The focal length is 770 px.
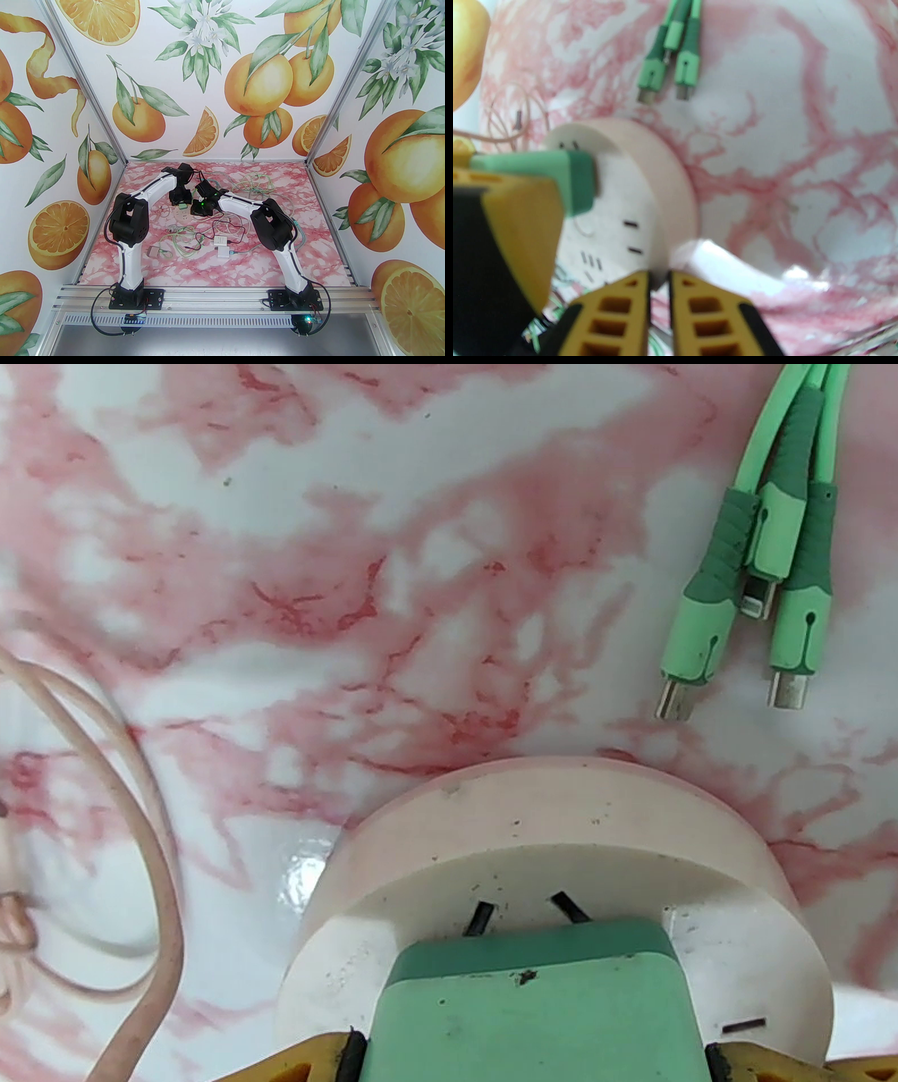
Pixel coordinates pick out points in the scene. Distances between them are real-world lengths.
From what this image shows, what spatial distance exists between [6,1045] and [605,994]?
20.1 cm

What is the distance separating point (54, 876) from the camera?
0.522ft

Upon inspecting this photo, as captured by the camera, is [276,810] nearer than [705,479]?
No

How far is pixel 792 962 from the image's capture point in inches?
4.36

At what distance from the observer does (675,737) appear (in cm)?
12.9

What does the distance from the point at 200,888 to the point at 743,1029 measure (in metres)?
0.110

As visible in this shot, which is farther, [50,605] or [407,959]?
[50,605]

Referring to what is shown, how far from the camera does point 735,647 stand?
122mm

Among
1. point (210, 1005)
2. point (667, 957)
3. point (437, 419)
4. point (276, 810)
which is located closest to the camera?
point (667, 957)

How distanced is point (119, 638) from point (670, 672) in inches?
3.93

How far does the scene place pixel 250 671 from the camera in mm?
134

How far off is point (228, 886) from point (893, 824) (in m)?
0.135

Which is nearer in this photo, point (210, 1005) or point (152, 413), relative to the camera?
point (152, 413)

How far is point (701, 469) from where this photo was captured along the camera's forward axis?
11.2 cm

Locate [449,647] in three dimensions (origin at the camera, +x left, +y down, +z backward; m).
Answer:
(0.000, -0.012, -0.128)

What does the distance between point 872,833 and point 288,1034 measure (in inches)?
4.54

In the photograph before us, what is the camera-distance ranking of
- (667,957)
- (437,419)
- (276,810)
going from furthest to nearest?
(276,810), (437,419), (667,957)

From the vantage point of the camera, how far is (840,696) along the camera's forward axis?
0.402 feet

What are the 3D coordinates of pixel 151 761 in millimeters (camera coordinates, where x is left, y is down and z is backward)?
(59, 8, -144)

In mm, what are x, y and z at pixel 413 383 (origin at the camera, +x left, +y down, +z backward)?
(7, -54, -113)

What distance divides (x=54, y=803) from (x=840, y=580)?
163 millimetres

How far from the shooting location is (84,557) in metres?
0.130

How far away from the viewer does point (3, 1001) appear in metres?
0.181
